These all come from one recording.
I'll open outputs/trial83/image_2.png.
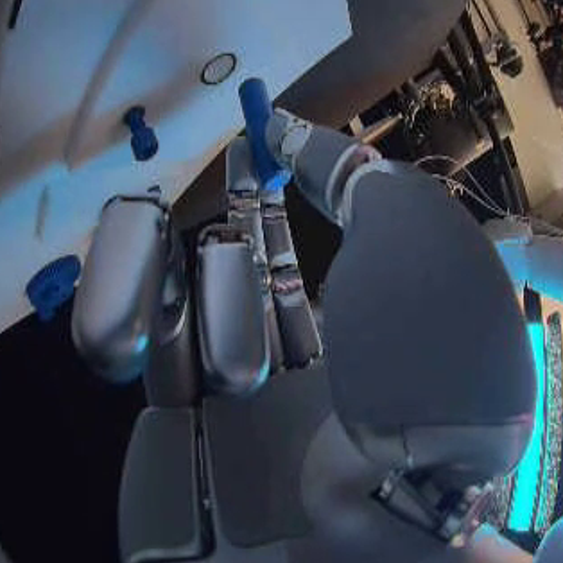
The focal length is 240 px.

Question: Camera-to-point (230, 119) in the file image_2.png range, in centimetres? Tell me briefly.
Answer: It's 17.9 centimeters away.

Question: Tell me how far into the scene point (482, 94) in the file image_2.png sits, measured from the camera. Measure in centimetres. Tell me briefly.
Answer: The depth is 31.7 centimeters.

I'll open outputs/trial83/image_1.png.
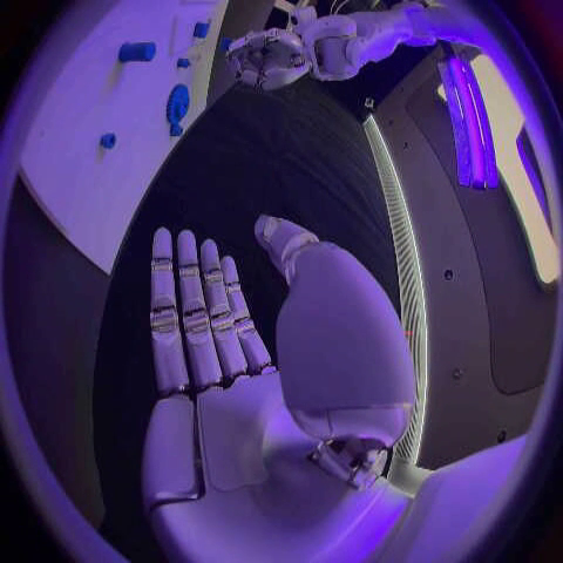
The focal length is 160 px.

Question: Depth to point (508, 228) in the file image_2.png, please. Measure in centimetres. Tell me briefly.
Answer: Approximately 30.4 centimeters.

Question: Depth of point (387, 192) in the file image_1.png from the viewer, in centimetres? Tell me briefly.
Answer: The camera is 163.1 centimeters from point (387, 192) in the file image_1.png.

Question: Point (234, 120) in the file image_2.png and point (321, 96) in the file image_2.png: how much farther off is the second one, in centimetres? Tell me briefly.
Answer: 6.9 centimeters, approximately.

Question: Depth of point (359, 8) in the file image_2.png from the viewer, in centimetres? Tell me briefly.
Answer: 12.1 centimeters.

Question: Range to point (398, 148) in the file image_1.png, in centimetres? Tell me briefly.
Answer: Maybe 142.2 centimeters.

